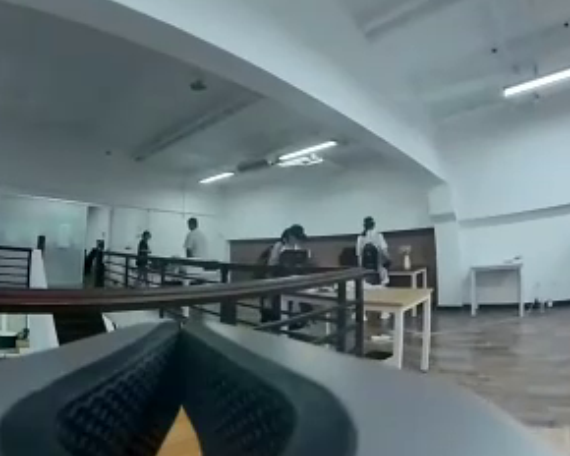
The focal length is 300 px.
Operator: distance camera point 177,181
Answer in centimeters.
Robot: 671.5 cm
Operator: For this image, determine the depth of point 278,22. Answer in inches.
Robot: 70.0 in
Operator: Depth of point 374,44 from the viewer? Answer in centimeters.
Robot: 324.8 cm
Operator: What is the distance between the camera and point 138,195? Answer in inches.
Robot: 245.3 in
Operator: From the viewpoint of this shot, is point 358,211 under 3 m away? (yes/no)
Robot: no
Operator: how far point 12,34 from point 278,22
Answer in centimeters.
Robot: 314.7 cm
